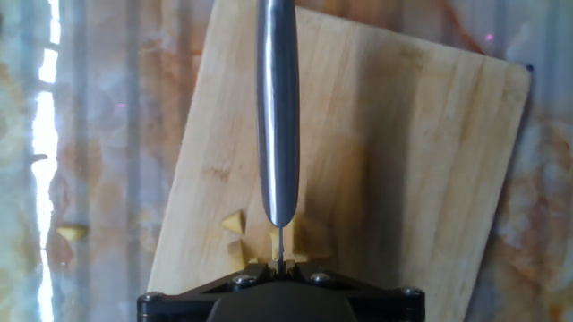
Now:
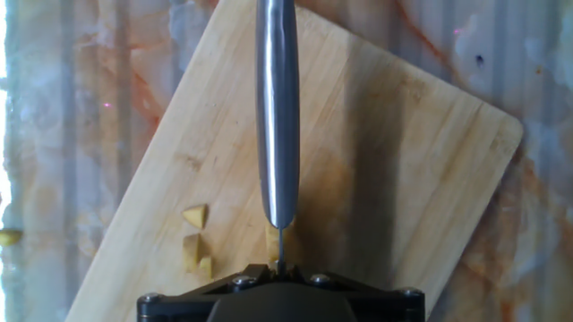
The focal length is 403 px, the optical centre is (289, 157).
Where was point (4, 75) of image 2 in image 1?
[69, 80]
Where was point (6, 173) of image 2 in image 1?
[73, 172]
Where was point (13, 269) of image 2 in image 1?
[79, 263]
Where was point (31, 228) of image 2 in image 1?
[96, 224]
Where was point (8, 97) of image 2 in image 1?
[75, 100]
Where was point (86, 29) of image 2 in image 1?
[150, 36]
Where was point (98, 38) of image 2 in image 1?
[162, 44]
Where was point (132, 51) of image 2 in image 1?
[195, 57]
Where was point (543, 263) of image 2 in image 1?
out of view
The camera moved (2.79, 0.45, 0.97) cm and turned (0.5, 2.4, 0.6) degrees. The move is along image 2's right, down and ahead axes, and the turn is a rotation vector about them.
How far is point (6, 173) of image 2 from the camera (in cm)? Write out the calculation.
Same point in image 1: (73, 172)
Lens distortion: small
With the camera's turn undone = (73, 172) rotated by (-0.5, -2.4, -0.6) degrees = (51, 178)
Disparity in x = 51 - 6 = 45 px
Pixels from centre = 51 - 289 = -238 px
Depth = (focal length × move right - pixels from centre × move ahead) / disparity = (403 × 2.79 - (-238) × 0.97) / 45 = (1124.37 - (-230.86)) / 45 = 1355.23 / 45 = 30.1 cm
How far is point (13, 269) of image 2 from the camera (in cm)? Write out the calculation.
Same point in image 1: (79, 263)
Lens distortion: small
With the camera's turn undone = (79, 263) rotated by (-0.5, -2.4, -0.6) degrees = (58, 272)
Disparity in x = 58 - 13 = 45 px
Pixels from centre = 58 - 289 = -231 px
Depth = (focal length × move right - pixels from centre × move ahead) / disparity = (403 × 2.79 - (-231) × 0.97) / 45 = (1124.37 - (-224.07)) / 45 = 1348.44 / 45 = 30.0 cm
